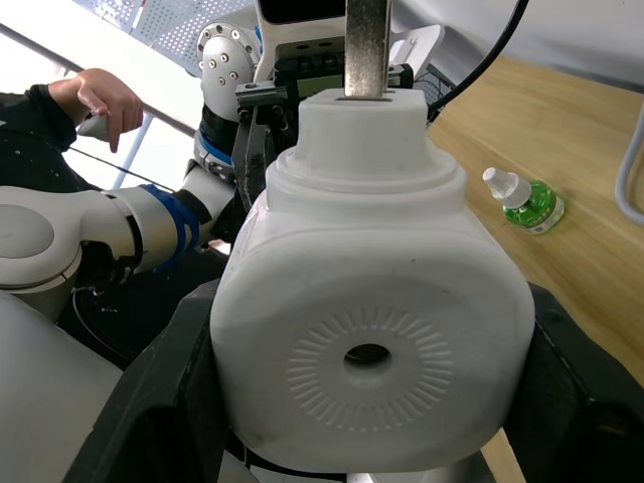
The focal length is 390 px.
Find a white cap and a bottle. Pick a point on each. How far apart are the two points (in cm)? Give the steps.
White cap: at (510, 188), depth ≈ 34.5 cm
Bottle: at (533, 206), depth ≈ 35.3 cm
Offset across the image ≈ 2.9 cm
Depth offset = 35.3 - 34.5 = 0.8 cm
Total distance = sqrt(offset across the image^2 + depth offset^2) = sqrt(2.9^2 + 0.8^2) = 3.0 cm
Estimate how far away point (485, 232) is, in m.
0.07
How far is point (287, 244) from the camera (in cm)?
6.1
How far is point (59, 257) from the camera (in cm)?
22.7
